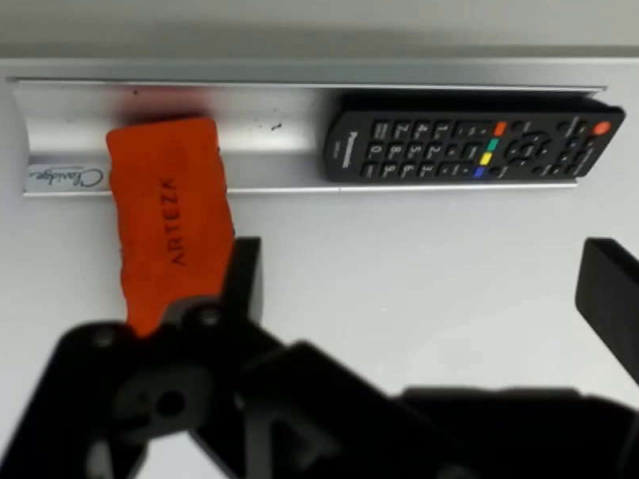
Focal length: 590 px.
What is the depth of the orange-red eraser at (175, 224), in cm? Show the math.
Real span ≈ 5.0 cm
Endpoints: (117, 231), (230, 219)
Span in the image = √((230 − 117)² + (231 − 219)²) = 114 px
Depth = focal length × real span / span in the image = 590 × 5.0 / 114 = 25.9 cm
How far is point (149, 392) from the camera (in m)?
0.111
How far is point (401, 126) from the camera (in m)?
0.297
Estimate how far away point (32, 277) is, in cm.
31.3
